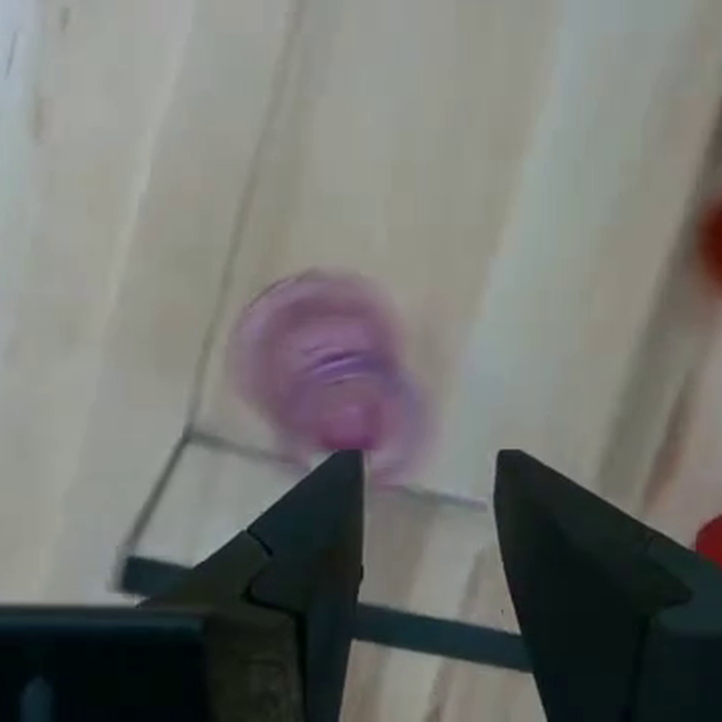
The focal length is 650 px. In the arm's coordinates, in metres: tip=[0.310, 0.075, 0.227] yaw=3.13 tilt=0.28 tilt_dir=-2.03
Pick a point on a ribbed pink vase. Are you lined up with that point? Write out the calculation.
Ribbed pink vase: pixel (319, 372)
Spot straight below the gripper: (352, 369)
Offset right in the image: about -0.015 m
Offset up in the image: about 0.000 m
Image right, in the arm's axes = (cos(yaw), sin(yaw)) = (cos(3.13), sin(3.13)) = (-1.000, 0.012)
Image up, in the arm's axes = (-sin(yaw), cos(yaw)) = (-0.012, -1.000)
Move = offset right * image right + offset up * image up = -0.015 * (-1.000, 0.012) + 0.000 * (-0.012, -1.000) = (0.015, 0.000) m
New position = tip + move = (0.310, 0.075) + (0.015, 0.000) = (0.325, 0.075) m
Distance to move = sqrt(0.015^2 + 0.000^2) = 0.015 m
Lined up (within 0.02 m)? 0.015 < 0.02, so yes
